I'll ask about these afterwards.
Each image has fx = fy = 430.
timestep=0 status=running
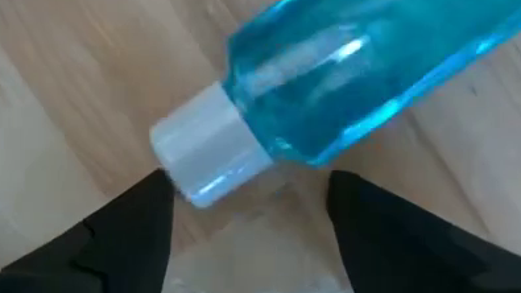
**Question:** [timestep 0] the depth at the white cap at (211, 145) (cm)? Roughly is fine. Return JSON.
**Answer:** {"value_cm": 9}

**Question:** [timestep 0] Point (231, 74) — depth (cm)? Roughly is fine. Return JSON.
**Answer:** {"value_cm": 9}

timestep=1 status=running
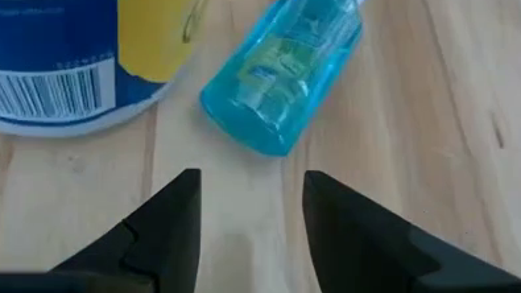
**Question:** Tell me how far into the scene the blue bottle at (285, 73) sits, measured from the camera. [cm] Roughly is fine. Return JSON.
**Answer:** {"value_cm": 14}

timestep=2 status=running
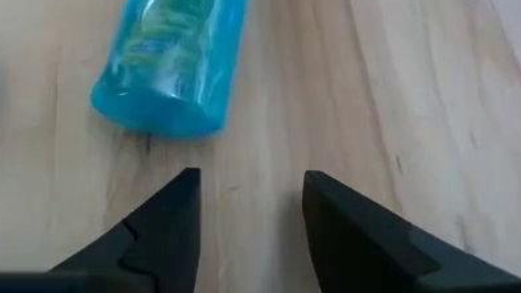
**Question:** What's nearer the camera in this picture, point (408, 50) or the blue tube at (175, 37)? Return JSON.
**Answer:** {"value": "blue tube at (175, 37)"}

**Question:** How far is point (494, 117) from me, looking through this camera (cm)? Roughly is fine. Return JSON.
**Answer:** {"value_cm": 14}

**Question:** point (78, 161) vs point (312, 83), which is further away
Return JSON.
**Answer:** {"value": "point (312, 83)"}

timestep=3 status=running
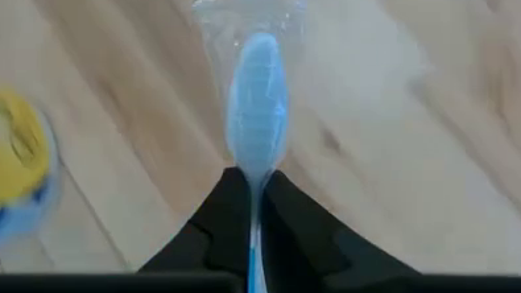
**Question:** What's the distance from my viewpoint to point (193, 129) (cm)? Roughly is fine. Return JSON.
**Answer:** {"value_cm": 27}

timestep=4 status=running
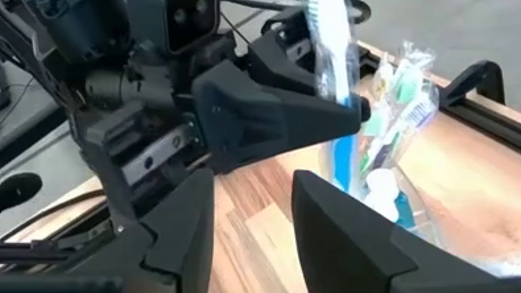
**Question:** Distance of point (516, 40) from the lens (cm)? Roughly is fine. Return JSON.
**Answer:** {"value_cm": 195}

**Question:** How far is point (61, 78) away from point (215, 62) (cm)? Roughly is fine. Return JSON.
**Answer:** {"value_cm": 13}

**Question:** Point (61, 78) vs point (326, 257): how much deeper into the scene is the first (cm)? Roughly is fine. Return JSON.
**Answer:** {"value_cm": 22}

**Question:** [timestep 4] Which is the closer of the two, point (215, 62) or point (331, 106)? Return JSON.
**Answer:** {"value": "point (331, 106)"}

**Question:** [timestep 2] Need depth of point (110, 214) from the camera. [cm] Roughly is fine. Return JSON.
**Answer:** {"value_cm": 11}

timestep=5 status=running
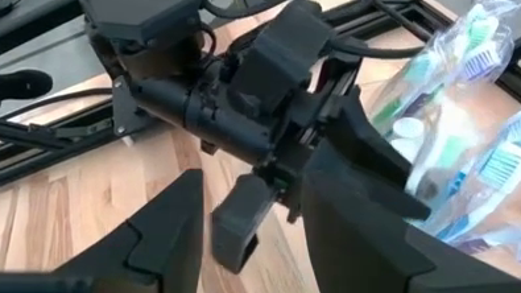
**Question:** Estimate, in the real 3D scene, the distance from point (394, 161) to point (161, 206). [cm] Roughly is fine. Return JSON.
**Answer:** {"value_cm": 21}

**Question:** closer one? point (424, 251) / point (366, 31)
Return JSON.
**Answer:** {"value": "point (424, 251)"}

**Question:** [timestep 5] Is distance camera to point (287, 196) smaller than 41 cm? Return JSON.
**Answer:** {"value": true}

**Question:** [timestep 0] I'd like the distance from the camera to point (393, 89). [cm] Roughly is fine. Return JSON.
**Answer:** {"value_cm": 9}

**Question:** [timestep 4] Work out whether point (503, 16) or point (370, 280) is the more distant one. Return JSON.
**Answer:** {"value": "point (503, 16)"}

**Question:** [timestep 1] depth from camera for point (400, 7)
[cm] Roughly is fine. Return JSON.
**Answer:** {"value_cm": 20}

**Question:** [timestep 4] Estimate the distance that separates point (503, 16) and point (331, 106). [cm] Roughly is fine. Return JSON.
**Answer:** {"value_cm": 227}

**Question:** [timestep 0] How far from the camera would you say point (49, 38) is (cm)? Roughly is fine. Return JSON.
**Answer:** {"value_cm": 10}

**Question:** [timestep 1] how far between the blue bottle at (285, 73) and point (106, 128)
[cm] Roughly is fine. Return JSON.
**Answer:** {"value_cm": 6}

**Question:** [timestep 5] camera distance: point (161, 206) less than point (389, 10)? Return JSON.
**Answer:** {"value": true}

